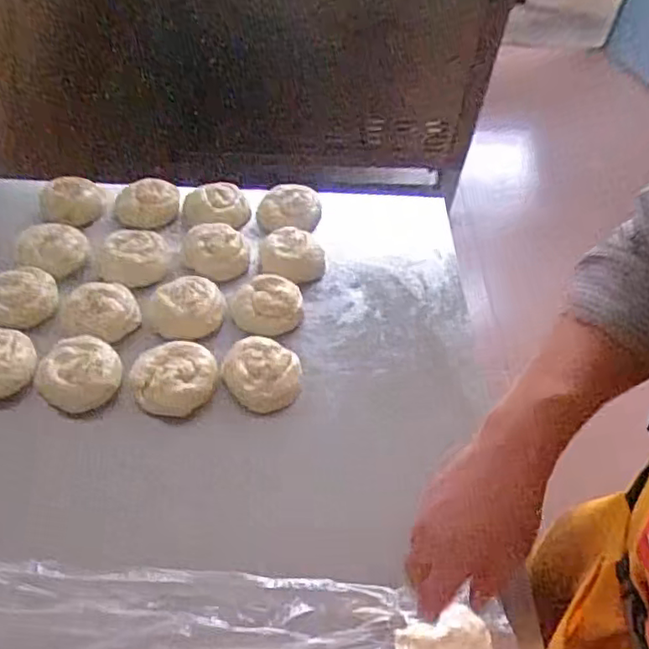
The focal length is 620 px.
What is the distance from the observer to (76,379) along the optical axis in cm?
64.8

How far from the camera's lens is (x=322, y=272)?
2.622ft

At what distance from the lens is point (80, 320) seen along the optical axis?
2.337 ft

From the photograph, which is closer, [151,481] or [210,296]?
[210,296]

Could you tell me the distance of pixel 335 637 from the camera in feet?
1.76

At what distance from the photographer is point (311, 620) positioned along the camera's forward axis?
54.9cm

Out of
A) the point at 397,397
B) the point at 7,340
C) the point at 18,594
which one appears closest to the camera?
the point at 18,594

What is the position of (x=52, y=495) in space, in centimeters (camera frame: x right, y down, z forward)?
(-35.0, 21.9, 79.9)

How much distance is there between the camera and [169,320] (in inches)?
28.83

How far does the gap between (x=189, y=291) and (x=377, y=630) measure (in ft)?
1.38

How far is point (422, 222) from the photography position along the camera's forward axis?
0.97 metres

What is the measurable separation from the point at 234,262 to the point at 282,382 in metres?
0.20

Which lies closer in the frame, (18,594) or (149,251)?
(18,594)

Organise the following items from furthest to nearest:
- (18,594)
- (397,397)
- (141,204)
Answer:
(141,204) > (397,397) > (18,594)

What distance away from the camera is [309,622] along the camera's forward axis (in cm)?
54.9

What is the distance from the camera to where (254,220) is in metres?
0.88

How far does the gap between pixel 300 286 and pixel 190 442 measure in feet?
0.86

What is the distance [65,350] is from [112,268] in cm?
13.7

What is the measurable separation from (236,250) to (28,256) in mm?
260

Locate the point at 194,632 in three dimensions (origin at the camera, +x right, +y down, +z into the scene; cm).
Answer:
(-11.0, 26.1, 52.5)

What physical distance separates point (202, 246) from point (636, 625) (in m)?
0.62

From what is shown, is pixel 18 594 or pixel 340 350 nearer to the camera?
pixel 18 594

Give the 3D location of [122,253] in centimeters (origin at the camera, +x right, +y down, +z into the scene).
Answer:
(-25.5, -8.9, 78.3)
